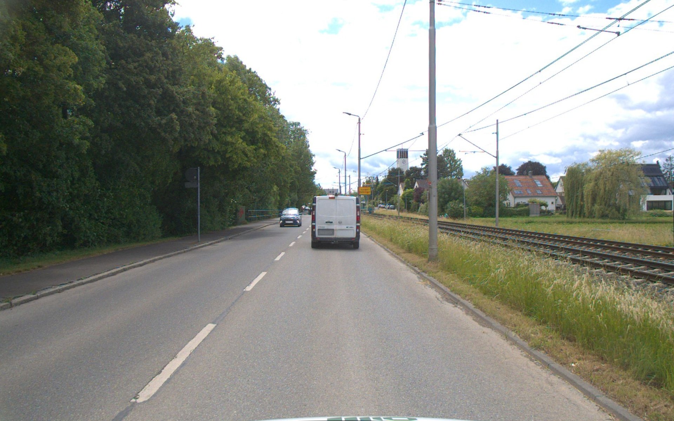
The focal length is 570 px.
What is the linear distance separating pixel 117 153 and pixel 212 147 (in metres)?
8.84

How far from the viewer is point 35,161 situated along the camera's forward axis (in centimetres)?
1721

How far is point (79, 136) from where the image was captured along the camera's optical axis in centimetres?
1549

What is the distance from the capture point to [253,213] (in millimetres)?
60433

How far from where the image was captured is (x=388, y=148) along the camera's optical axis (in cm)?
4663

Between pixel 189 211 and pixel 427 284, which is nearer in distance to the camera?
pixel 427 284

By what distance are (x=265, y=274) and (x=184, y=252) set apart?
26.7 ft

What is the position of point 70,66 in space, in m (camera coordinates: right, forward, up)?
(-5.77, 12.02, 2.84)

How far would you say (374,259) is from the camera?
17.4 metres

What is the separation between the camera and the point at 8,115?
50.5 ft

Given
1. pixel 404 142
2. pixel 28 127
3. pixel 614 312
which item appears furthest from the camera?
pixel 404 142

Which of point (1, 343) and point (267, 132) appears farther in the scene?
point (267, 132)

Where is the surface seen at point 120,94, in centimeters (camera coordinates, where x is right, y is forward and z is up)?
(-743, 1895, 360)

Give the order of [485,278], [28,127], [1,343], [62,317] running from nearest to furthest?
[1,343] < [62,317] < [485,278] < [28,127]

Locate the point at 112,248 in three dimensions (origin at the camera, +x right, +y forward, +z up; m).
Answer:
(-8.89, 21.89, -1.51)

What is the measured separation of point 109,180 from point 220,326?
1624 centimetres

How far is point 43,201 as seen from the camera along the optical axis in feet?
55.6

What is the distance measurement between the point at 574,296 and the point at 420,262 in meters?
8.41

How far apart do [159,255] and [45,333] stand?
11469 millimetres

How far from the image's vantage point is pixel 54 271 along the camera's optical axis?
46.4ft

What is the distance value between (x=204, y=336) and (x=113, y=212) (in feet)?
54.0

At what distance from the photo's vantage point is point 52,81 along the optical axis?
12343 mm

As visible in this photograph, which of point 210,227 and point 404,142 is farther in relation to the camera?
point 404,142
